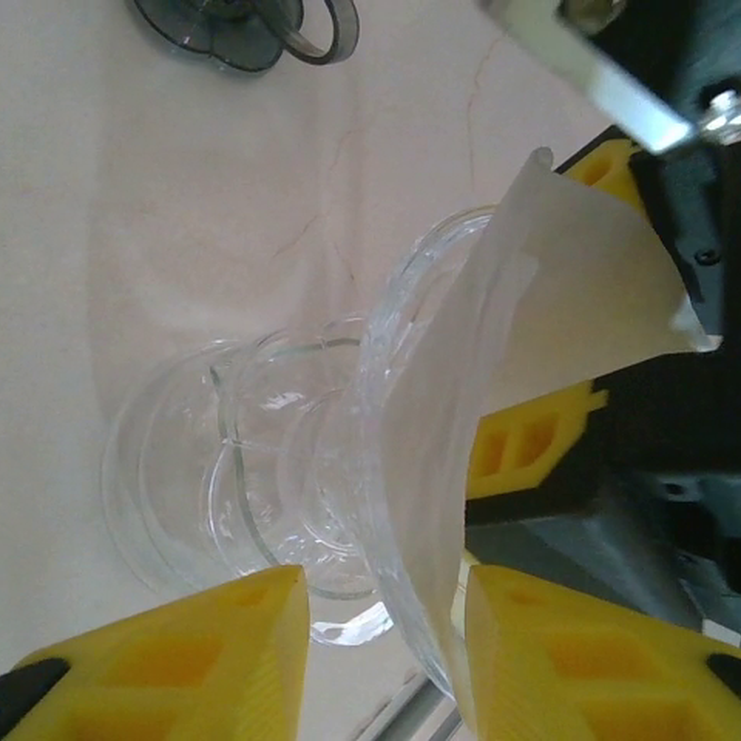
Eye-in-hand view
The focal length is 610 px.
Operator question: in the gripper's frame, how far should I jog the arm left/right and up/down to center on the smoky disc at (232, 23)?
Shift 2.8 in left and 3.8 in up.
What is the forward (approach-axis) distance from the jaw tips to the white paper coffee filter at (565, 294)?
That'd be 2.2 in.
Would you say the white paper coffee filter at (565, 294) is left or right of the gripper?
Right for the white paper coffee filter at (565, 294).
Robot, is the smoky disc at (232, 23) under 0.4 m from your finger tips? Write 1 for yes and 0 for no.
1
